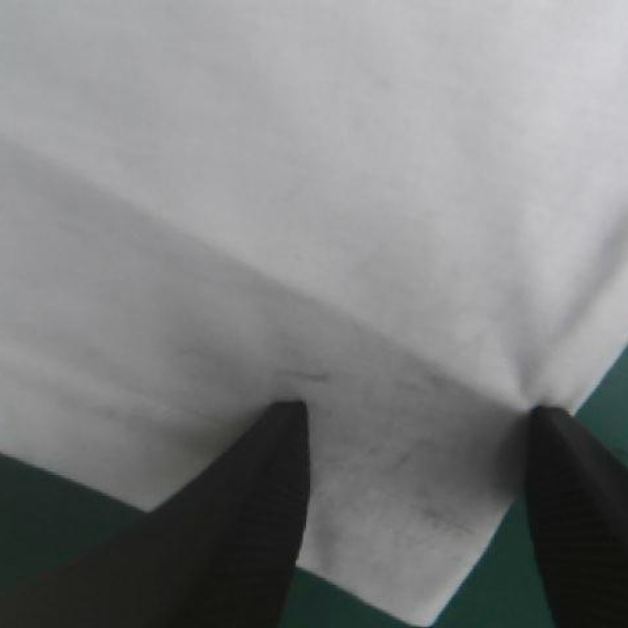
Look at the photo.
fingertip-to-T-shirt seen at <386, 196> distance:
5.2 cm.
